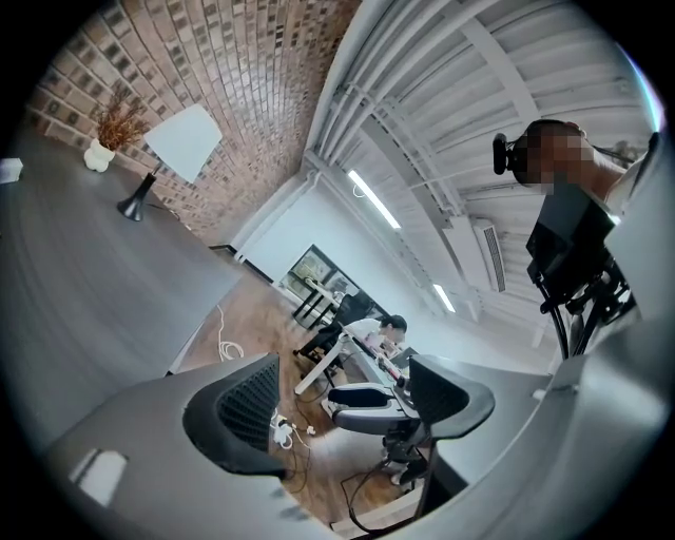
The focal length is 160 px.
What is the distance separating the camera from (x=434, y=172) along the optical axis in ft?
4.94

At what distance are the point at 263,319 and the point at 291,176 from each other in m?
2.86

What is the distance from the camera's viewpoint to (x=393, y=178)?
230.2 cm

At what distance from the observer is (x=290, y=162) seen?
2.36 m

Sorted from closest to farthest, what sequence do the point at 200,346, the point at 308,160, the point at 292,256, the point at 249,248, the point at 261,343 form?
the point at 200,346, the point at 261,343, the point at 308,160, the point at 249,248, the point at 292,256

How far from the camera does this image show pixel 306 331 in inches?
105.83

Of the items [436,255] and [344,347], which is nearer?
[344,347]

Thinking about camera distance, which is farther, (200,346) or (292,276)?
(292,276)

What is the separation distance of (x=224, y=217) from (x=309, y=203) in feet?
5.95

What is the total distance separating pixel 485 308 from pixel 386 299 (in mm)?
2521

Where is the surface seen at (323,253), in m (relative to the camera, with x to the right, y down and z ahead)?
(-0.414, -0.402, 3.565)

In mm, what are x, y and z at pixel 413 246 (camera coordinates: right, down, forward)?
(1650, -577, 3447)

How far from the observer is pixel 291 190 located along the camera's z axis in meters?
3.09

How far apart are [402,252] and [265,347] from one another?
3310mm

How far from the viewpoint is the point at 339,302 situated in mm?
2745

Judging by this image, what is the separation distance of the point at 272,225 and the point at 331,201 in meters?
1.38

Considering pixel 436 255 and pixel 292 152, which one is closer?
pixel 292 152

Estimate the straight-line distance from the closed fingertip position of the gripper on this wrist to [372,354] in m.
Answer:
1.20

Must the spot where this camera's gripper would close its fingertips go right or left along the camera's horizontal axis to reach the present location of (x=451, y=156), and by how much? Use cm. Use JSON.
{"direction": "right", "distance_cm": 126.7}

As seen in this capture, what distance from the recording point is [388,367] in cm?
103.6

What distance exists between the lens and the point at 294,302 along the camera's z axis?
3527 millimetres

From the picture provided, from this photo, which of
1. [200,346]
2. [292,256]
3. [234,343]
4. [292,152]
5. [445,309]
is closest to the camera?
[200,346]

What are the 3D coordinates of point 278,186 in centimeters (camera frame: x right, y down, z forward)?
(-126.1, -172.1, 287.3)

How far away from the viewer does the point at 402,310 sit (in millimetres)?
4275

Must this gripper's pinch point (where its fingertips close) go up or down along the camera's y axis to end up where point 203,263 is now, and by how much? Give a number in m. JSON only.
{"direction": "up", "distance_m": 0.083}

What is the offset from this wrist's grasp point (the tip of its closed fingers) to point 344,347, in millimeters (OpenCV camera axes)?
(15, 589, 1162)

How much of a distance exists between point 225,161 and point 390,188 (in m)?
2.44
